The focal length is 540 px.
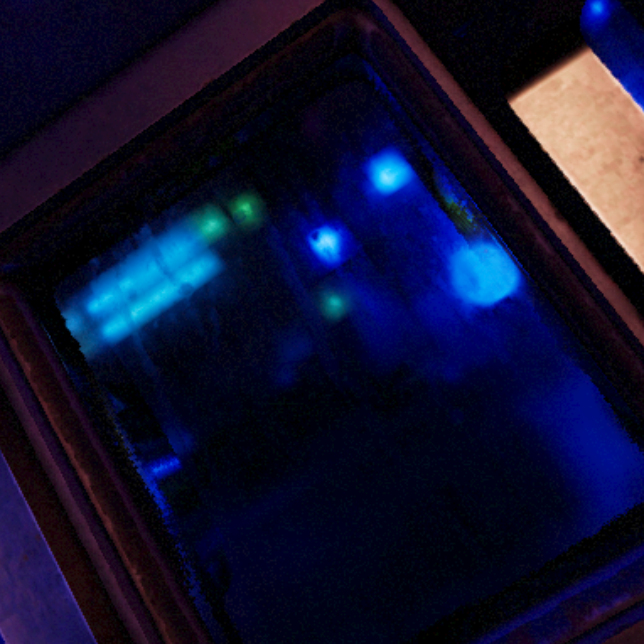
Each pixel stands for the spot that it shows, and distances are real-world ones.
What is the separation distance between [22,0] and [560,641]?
4.47 ft

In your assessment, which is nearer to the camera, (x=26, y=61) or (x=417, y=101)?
(x=26, y=61)

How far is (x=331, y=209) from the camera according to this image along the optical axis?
114 cm

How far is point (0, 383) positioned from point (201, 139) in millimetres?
628

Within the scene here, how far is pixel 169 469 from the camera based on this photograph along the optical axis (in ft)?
3.64

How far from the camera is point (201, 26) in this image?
3.31 ft

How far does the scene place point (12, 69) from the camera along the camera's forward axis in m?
0.90

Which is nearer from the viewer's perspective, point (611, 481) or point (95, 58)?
point (95, 58)

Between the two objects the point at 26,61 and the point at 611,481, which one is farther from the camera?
the point at 611,481

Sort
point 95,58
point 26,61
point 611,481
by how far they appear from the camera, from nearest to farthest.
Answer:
point 26,61, point 95,58, point 611,481

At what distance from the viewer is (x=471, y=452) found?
3.50 ft

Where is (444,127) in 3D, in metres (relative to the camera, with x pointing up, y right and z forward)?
(0.37, 0.22, 1.04)

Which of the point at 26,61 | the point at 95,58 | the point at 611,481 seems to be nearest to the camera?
the point at 26,61

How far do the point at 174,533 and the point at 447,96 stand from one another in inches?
39.0

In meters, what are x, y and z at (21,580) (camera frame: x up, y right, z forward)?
(-0.43, -0.50, 0.86)

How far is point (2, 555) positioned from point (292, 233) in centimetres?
80

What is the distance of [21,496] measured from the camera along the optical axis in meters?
0.88

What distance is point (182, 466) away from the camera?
3.64 ft

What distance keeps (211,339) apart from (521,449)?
0.65 metres

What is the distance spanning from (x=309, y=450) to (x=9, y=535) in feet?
1.83

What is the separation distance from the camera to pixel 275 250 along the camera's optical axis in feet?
3.73

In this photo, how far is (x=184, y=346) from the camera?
113 centimetres

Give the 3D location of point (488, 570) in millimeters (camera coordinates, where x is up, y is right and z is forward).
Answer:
(-464, 304, 1044)
